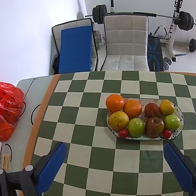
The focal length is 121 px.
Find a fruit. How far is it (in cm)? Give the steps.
Location: (154, 126)
Edge pixels: (154, 116), (154, 137)
Size in pixels = 137 - 116 = 21 px
Physical size ≈ 6.4 cm
Depth = focal length × physical size / size in pixels = 121 × 6.4 / 21 = 36.9 cm
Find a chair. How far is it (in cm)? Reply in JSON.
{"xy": [125, 39], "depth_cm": 97.8}
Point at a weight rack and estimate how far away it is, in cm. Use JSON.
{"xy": [177, 13], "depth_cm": 120.6}
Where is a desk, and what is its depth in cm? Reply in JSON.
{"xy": [23, 85], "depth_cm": 57.9}
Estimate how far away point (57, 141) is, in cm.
39.8
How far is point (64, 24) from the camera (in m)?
0.844
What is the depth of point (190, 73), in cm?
53.3
